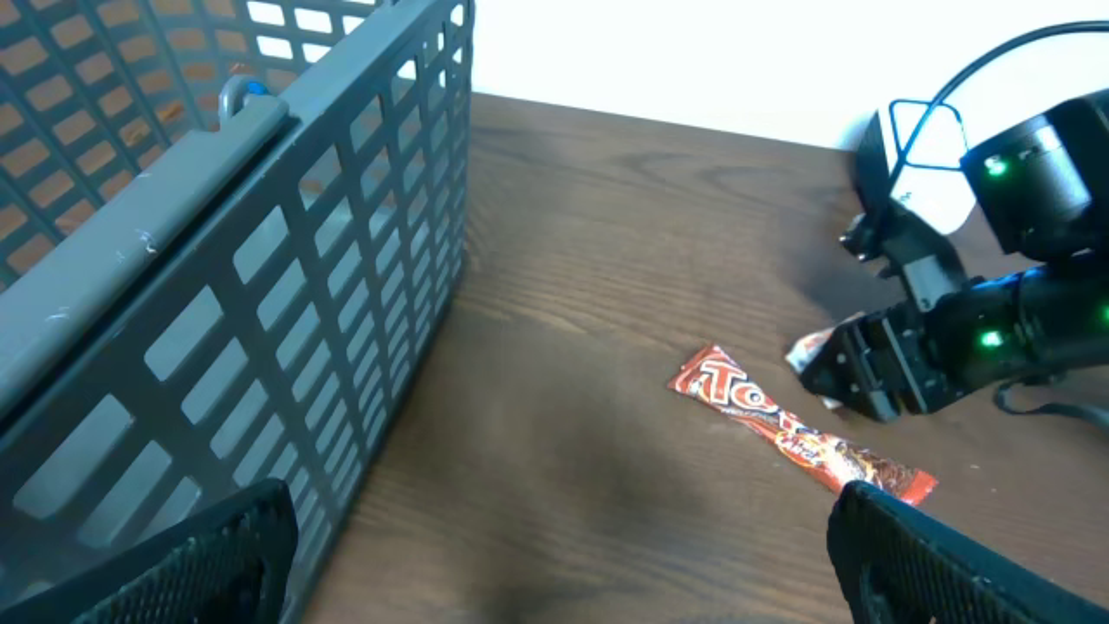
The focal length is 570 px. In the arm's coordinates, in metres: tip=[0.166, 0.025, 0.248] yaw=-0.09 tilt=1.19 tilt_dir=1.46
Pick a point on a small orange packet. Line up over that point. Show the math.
Small orange packet: at (711, 380)
Going straight down, the gripper lands: below the image
Offset right in the image ≈ 0.129 m
Offset up in the image ≈ 0.202 m
Image right, in the arm's axes = (cos(yaw), sin(yaw)) = (cos(-0.09), sin(-0.09)) = (0.996, -0.090)
Image up, in the arm's axes = (-sin(yaw), cos(yaw)) = (0.090, 0.996)
Move = offset right × image right + offset up × image up = 0.129 × (0.996, -0.090) + 0.202 × (0.090, 0.996) = (0.147, 0.190) m
Target = tip + move = (0.166, 0.025) + (0.147, 0.190) = (0.313, 0.215) m
Distance to move = √(0.147² + 0.190²) = 0.240 m
Lined up before moving (within 0.02 m)? 0.240 ≥ 0.02, so no
